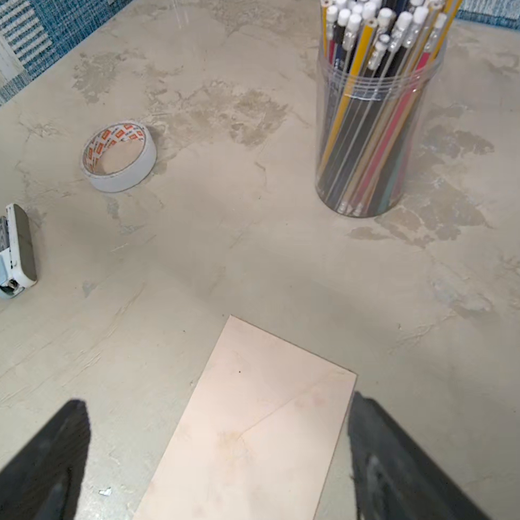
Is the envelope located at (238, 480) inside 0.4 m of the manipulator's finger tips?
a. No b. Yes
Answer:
b
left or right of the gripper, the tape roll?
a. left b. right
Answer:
a
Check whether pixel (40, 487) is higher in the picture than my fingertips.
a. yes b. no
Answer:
b
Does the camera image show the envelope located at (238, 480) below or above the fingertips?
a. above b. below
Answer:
b
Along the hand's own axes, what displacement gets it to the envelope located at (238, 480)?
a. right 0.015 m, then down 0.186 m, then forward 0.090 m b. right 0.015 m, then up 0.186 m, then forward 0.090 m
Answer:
a
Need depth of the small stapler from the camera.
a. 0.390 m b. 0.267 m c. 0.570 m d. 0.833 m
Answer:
a
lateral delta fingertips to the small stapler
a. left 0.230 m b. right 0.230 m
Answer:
a
